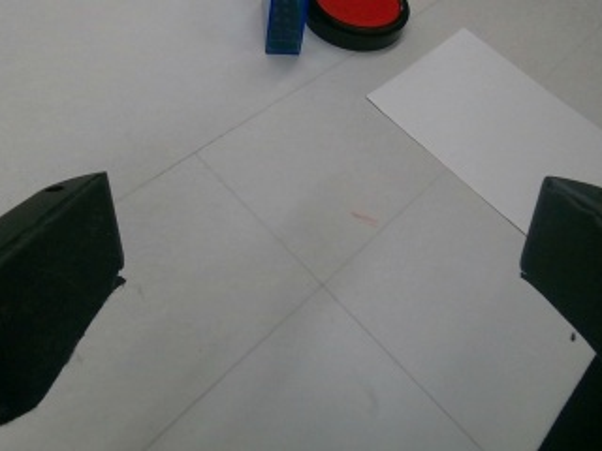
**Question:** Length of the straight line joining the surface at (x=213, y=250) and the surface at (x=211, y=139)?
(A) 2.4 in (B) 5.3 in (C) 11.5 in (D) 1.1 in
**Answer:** (A)

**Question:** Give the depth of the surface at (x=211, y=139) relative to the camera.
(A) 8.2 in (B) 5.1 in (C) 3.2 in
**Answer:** (A)

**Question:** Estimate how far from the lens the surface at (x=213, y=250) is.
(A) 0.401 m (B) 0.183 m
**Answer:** (B)

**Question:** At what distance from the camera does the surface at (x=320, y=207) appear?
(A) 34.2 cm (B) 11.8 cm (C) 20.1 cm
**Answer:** (C)

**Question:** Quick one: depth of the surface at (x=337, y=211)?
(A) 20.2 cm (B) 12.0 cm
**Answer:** (A)

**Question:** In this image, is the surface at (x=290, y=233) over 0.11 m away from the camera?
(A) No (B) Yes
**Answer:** (B)

